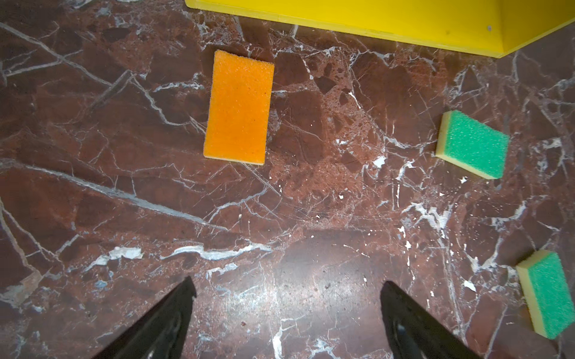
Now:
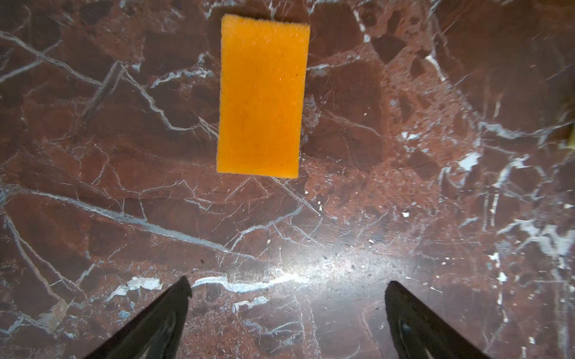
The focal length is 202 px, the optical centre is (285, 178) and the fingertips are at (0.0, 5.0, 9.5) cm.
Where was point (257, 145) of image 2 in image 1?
[235, 137]
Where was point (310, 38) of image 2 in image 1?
[274, 72]
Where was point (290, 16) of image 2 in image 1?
[261, 57]
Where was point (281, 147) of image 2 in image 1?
[253, 140]
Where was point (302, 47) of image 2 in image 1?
[269, 76]
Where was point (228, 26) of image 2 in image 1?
[219, 57]
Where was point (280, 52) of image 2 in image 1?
[254, 78]
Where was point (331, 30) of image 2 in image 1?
[288, 69]
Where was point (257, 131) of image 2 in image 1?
[236, 128]
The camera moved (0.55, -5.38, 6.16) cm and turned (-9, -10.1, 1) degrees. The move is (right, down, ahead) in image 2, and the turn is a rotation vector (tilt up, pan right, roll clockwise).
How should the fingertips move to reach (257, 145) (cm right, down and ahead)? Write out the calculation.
In image 1: (235, 137)
Lens distortion: small
Corrected for the turn = (235, 137) rotated by (9, 10.1, -1) degrees = (269, 105)
Disparity in y = 105 − 145 = -40 px
Pixels from centre = 105 − 178 = -73 px
Depth = (focal length × move down − pixels from centre × move ahead) ÷ disparity = (202 × (-5.38) − (-73) × 6.16) ÷ (-40) = (-1086.76 − (-449.68)) ÷ (-40) = -637.08 ÷ (-40) = 15.9 cm
Right of the camera = (x − centre x) × depth ÷ focal length = (257 − 285) × 15.9 ÷ 202 = -2.2 cm
Down from the camera = (y − centre y) × depth ÷ focal length = (145 − 178) × 15.9 ÷ 202 = -2.6 cm
Offset = (right, down, depth) − fingertips = (-2.2, -2.6, 15.9) − (0.0, 5.0, 9.5) = (-2.2, -7.6, 6.4) cm
Between the fingers? no
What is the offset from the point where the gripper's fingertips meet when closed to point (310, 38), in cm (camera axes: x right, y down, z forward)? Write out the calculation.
In image 1: (274, 72)
Lens distortion: small, but non-square pixels can throw off triangulation
Depth by eye ≈ 17.9 cm
Right of the camera ≈ 2.2 cm
Down from the camera ≈ -11.7 cm
Offset = (right, down, depth) − fingertips = (2.2, -11.7, 17.9) − (0.0, 5.0, 9.5) = (2.2, -16.7, 8.4) cm
Between the fingers? no
